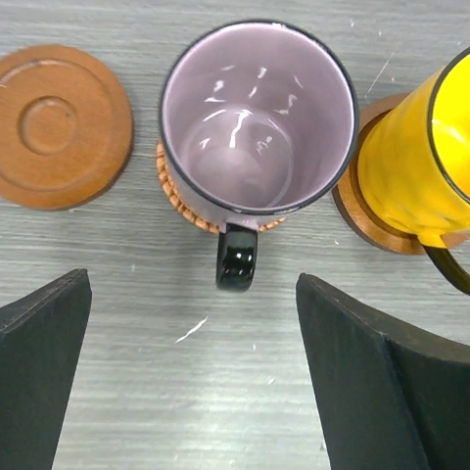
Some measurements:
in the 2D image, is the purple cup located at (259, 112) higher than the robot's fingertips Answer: yes
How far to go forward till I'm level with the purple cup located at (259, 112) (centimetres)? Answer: 13.6 cm
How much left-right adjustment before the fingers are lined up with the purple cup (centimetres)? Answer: 4.1 cm right
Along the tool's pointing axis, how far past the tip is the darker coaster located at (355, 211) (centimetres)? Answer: 8.9 cm
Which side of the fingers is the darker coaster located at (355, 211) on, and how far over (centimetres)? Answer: 10.4 cm right
